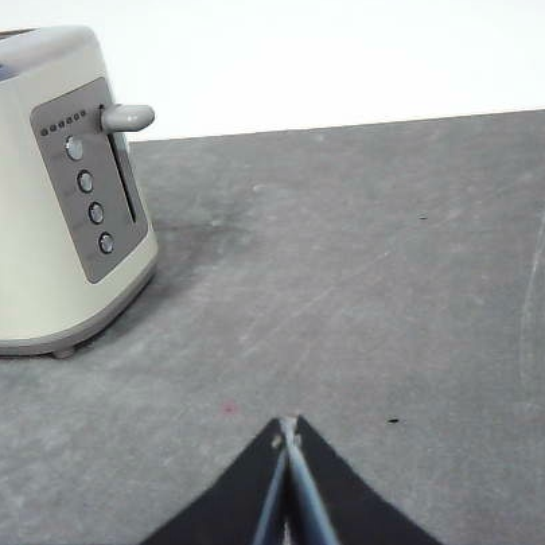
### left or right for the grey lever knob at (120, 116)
Left.

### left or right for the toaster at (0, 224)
Left.

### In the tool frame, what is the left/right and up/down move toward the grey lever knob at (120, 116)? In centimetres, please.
10.3 cm left / 5.1 cm up.

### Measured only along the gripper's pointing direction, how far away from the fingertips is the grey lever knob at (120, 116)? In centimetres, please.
About 29.0 cm.

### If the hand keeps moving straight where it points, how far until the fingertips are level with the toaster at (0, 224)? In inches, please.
About 9.0 in.

